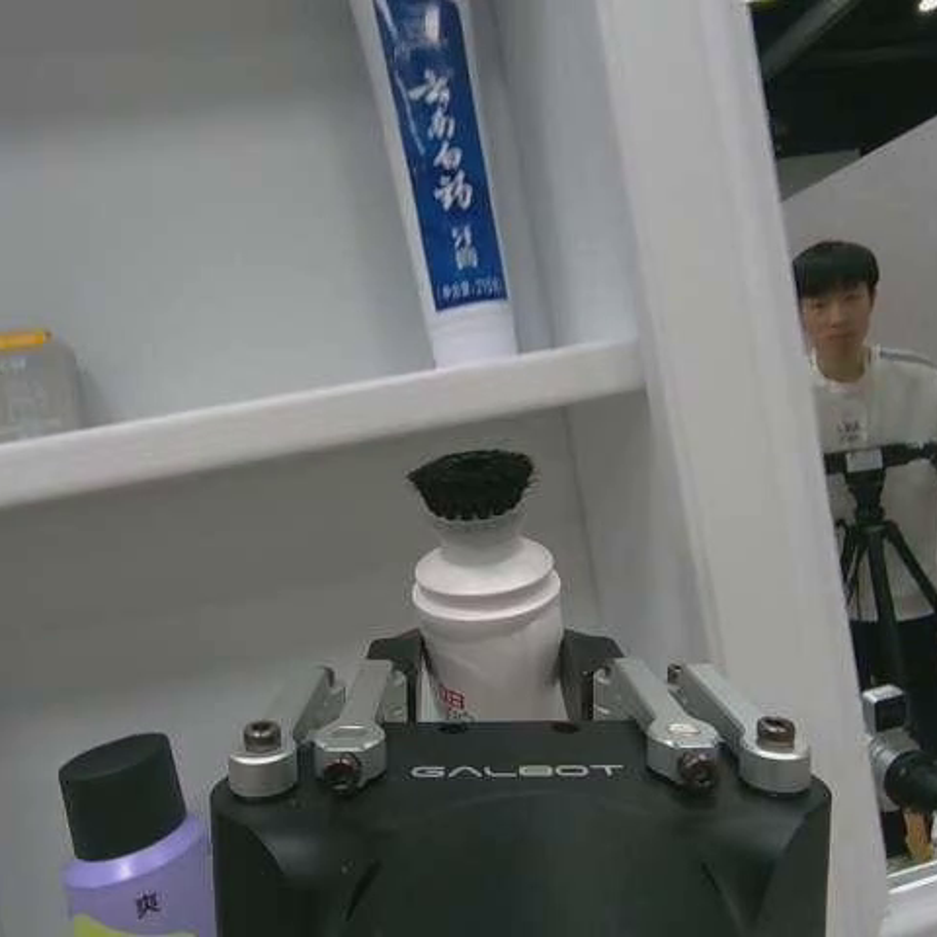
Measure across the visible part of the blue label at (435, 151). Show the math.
True span ≈ 2.6 cm
Opposite edges: (407, 156), (478, 144)
Apparent span = √((478 - 407)² + (156 - 144)²) = 72 px
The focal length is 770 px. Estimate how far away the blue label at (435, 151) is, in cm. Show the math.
Depth = focal length × true span / apparent span = 770 × 2.6 / 72 = 27.8 cm
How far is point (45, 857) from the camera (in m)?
0.304
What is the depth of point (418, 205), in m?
0.279
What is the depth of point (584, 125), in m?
0.245
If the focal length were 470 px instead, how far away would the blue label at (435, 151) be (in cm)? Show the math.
Depth = focal length × true span / apparent span = 470 × 2.6 / 72 = 17.0 cm
